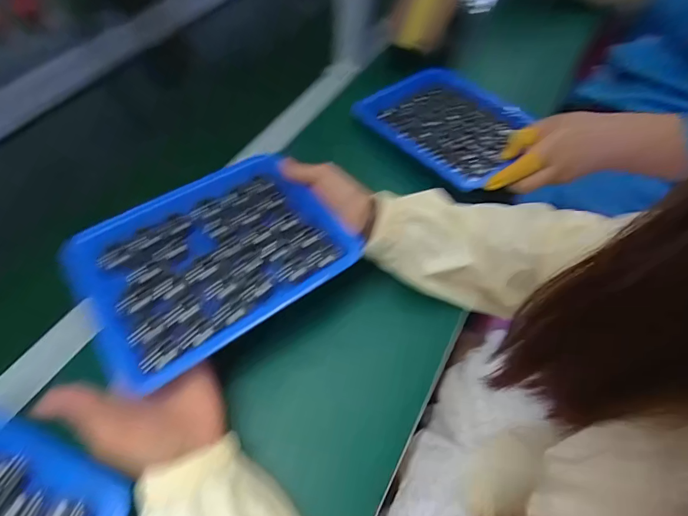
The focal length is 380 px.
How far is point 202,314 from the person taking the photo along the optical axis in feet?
1.05

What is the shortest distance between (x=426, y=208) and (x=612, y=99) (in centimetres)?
51.5

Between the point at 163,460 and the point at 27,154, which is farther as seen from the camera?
the point at 27,154

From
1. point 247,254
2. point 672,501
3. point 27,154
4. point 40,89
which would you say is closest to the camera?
point 672,501

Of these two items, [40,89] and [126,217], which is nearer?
[126,217]

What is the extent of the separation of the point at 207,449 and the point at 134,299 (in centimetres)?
14.1

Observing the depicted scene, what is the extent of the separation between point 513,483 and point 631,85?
0.66 m

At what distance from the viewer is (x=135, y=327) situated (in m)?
0.31

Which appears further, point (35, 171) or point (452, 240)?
point (35, 171)

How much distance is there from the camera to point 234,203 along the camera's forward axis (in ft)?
1.28

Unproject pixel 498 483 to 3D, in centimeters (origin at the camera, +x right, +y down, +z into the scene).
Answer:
(17.1, 25.1, 42.2)

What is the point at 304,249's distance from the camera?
359 millimetres

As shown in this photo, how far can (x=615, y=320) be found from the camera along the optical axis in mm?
221

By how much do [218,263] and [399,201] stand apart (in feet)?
0.60

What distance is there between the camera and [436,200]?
38.6 centimetres

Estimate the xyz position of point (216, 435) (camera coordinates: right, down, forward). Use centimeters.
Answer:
(-9.5, 13.2, 28.4)

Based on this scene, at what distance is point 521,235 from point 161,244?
0.35 meters

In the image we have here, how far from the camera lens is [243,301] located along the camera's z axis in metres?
0.33

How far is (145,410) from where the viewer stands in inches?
10.50

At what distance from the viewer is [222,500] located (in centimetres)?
25.5

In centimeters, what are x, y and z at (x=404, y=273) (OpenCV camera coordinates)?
(6.0, 1.5, 37.7)

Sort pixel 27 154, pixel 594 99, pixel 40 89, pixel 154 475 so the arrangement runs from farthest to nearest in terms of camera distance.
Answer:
pixel 27 154 > pixel 40 89 > pixel 594 99 > pixel 154 475

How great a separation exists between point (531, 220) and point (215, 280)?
308 millimetres
